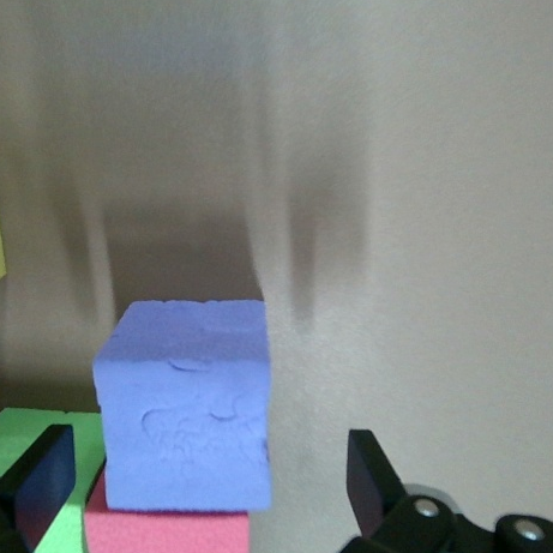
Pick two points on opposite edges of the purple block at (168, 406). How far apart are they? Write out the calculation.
Physical size ≈ 5.1 cm
Opposite edges: (100, 406), (268, 406)
Apparent size = 268 − 100 = 168 px
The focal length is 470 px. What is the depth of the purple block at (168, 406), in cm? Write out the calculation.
Distance from the camera = focal length × physical size / apparent size = 470 × 5.1 / 168 = 14.3 cm
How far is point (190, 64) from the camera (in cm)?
17.4
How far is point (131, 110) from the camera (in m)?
0.180
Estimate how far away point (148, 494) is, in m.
0.149
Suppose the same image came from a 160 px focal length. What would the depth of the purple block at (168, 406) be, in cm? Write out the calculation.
Distance from the camera = focal length × physical size / apparent size = 160 × 5.1 / 168 = 4.9 cm
